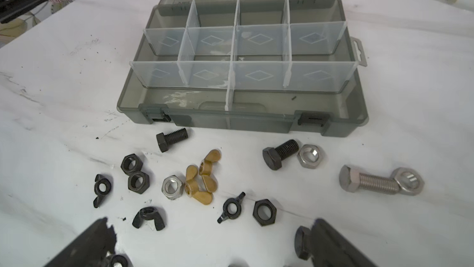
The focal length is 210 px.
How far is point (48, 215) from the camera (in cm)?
27.9
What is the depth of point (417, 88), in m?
0.28
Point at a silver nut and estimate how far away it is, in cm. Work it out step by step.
Location: (172, 188)
Edge pixels: (164, 179), (181, 195)
Apparent size = sqrt((181 - 164)**2 + (195 - 179)**2) = 23 px
Actual size ~ 2.7 cm
Depth = focal length * actual size / apparent size = 210 * 2.7 / 23 = 24.7 cm
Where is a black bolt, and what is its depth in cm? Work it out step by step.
Location: (273, 155)
Edge pixels: (265, 161), (298, 149)
Apparent size = sqrt((298 - 265)**2 + (161 - 149)**2) = 35 px
Actual size ~ 4.3 cm
Depth = focal length * actual size / apparent size = 210 * 4.3 / 35 = 25.8 cm
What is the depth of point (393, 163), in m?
0.24
